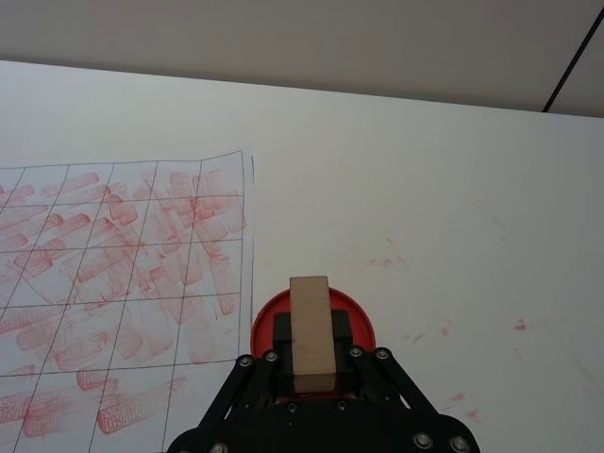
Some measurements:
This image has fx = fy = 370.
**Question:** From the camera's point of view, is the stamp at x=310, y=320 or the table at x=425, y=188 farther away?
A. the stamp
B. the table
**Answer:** B

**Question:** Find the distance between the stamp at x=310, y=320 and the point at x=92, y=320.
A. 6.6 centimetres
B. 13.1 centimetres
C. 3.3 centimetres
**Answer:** B

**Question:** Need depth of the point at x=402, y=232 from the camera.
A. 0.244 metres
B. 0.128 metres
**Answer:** A

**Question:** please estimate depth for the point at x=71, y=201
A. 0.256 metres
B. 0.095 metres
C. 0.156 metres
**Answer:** A

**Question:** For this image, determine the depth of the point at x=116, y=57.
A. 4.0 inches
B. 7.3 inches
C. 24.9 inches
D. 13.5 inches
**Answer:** D

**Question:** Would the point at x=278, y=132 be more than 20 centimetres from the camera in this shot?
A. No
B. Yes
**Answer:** B

